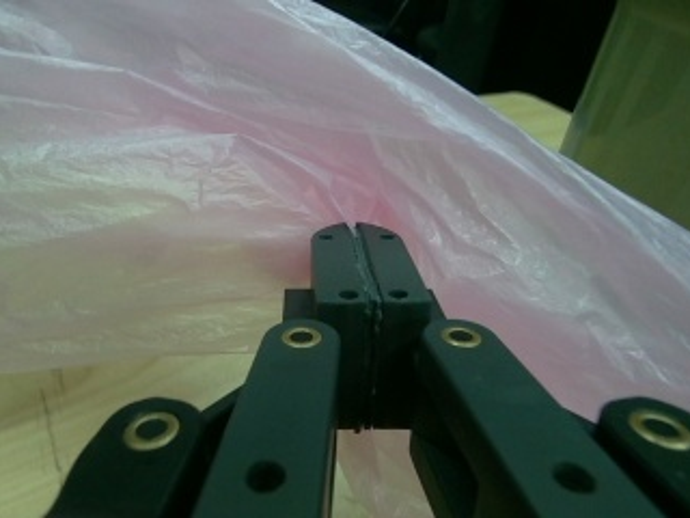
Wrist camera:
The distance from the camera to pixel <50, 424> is 188 millimetres.
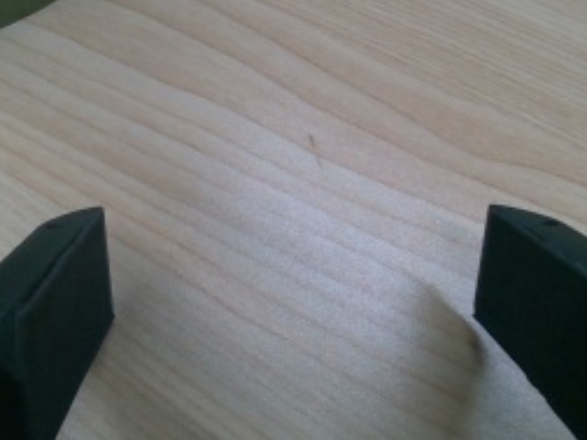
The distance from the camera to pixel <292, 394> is 98 millimetres.
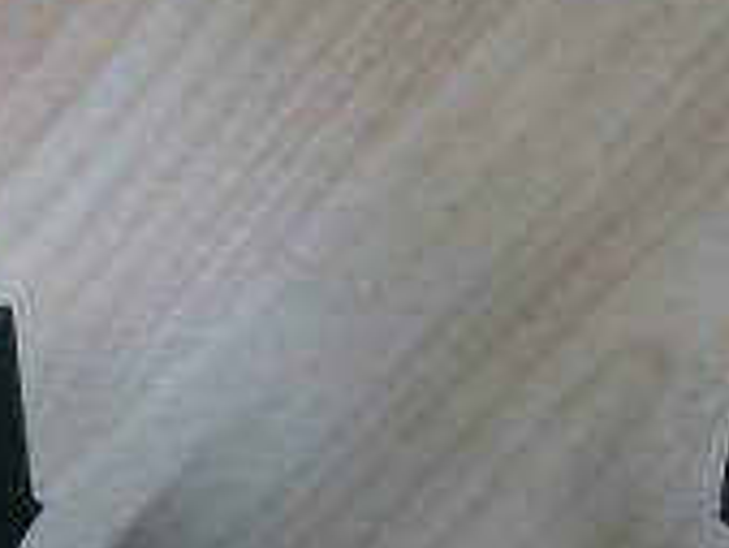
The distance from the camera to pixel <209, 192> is 137 millimetres.
